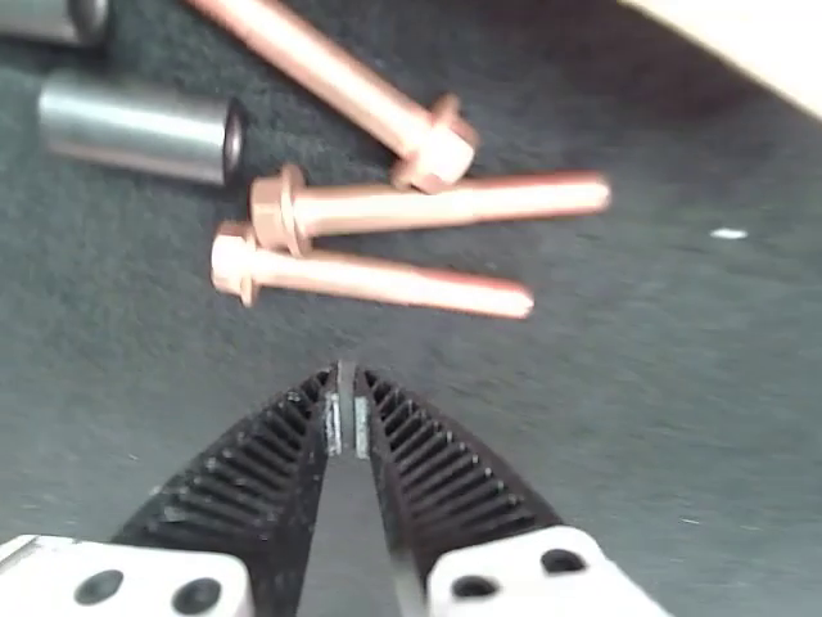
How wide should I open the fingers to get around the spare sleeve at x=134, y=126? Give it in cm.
2

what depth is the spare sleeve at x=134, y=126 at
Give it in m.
0.12

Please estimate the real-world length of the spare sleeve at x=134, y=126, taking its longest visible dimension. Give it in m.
0.04

